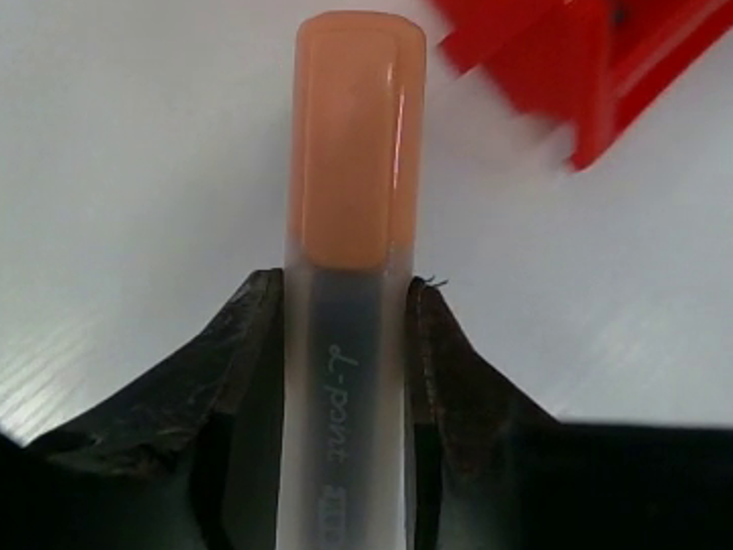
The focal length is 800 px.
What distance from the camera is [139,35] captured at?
249mm

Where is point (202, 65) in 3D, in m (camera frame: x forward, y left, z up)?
(0.254, 0.053, 0.068)

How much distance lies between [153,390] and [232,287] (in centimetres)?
16.0

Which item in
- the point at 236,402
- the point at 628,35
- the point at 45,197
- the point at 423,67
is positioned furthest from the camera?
the point at 628,35

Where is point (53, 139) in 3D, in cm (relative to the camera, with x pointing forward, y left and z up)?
(24.0, 9.5, 4.1)

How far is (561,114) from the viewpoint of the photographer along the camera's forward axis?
0.258 meters

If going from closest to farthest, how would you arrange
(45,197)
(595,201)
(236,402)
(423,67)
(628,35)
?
(236,402)
(423,67)
(45,197)
(628,35)
(595,201)

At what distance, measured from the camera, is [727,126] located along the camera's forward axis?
31.0 centimetres

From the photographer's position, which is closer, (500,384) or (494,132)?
(500,384)

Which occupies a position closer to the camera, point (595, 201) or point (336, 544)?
point (336, 544)

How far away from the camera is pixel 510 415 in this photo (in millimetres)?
86

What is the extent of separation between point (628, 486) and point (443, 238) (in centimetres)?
24.0

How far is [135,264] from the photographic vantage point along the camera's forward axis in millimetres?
244

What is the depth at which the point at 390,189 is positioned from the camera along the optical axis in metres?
0.136

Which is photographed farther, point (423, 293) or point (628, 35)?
point (628, 35)

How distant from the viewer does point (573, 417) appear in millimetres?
280

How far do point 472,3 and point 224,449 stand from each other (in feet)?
0.665

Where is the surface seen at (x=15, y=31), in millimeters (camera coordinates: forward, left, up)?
(239, 107, 74)

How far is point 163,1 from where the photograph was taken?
252 millimetres

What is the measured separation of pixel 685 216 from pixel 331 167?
0.208 metres

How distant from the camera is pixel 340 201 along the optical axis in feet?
0.448

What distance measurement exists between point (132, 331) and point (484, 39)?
0.470 feet

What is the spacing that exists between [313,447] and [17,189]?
0.474 feet
